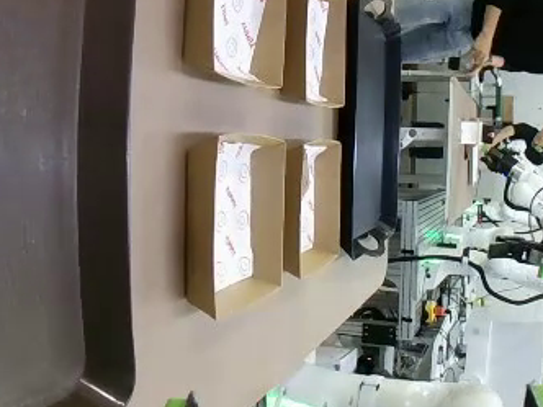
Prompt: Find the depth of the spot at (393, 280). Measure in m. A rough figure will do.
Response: About 2.67 metres from the camera.

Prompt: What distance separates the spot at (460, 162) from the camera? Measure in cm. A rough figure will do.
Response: Maybe 261 centimetres.

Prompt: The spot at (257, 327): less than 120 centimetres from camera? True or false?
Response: True.

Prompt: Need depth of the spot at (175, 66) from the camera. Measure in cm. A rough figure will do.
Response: Approximately 44 centimetres.

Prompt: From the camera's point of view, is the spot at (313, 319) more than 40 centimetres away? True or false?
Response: True.

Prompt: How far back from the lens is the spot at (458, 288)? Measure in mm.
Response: Close to 3258 millimetres.

